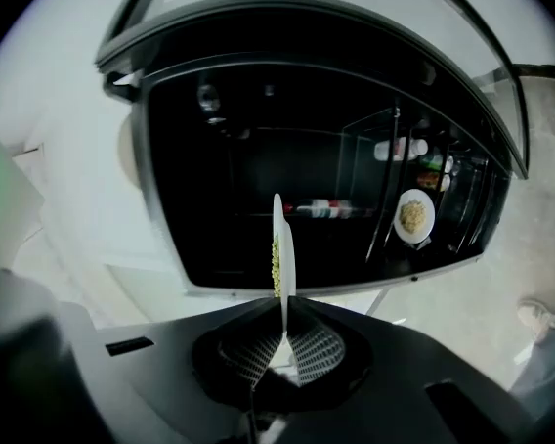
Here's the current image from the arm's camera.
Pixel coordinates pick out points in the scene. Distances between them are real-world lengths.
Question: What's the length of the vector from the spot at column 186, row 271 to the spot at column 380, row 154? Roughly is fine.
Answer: 597 mm

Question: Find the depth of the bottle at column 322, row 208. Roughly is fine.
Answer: 445 mm

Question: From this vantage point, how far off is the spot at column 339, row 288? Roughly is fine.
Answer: 243 mm

